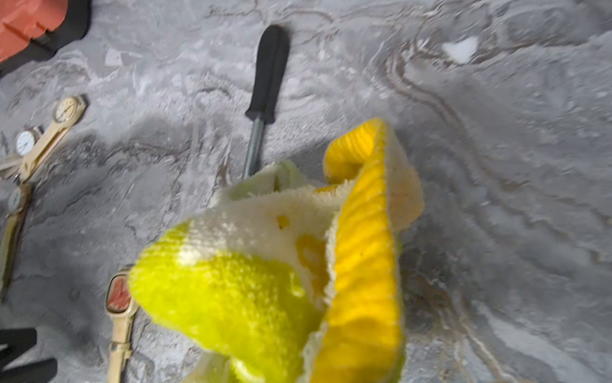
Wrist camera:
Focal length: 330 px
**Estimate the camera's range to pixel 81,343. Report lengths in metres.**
roughly 0.299 metres

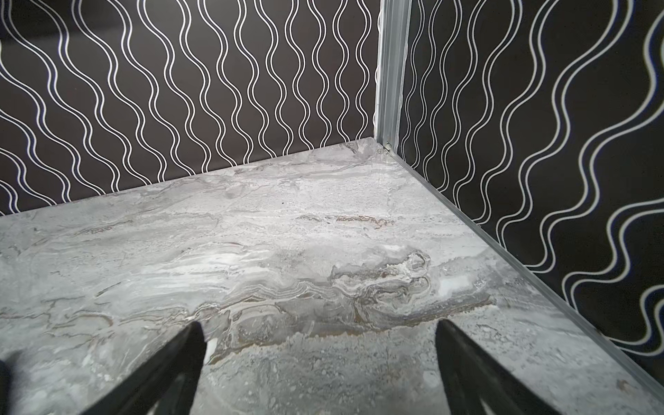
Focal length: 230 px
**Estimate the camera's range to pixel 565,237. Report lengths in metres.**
roughly 0.229 metres

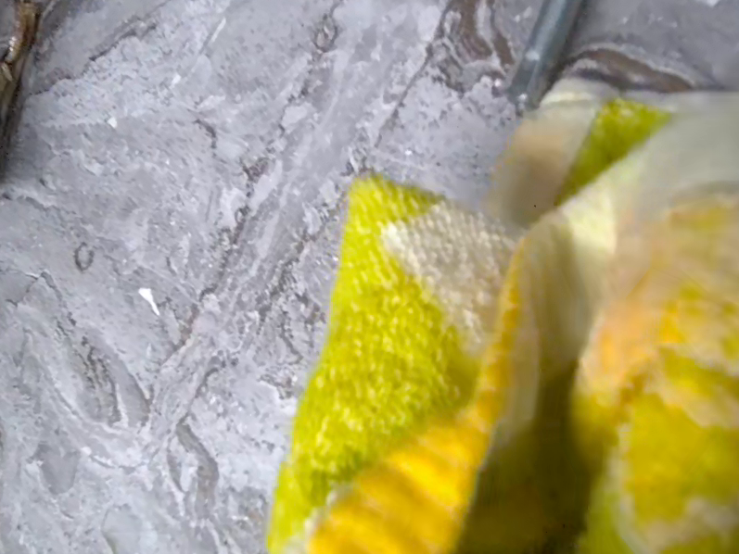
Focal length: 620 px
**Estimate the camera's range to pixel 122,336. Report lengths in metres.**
roughly 0.231 metres

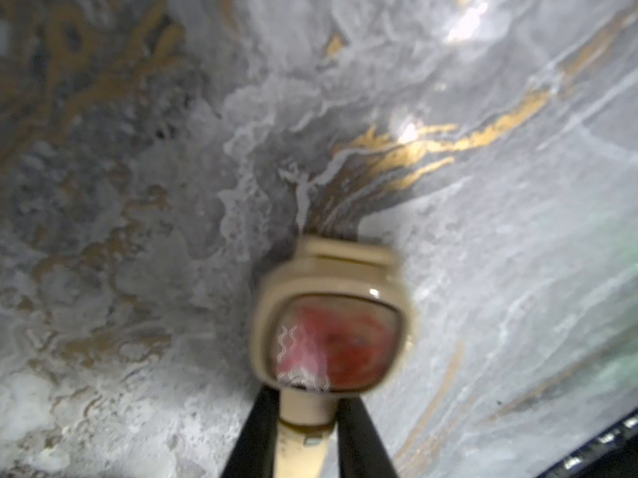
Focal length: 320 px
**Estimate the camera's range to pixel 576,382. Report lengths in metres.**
roughly 0.105 metres

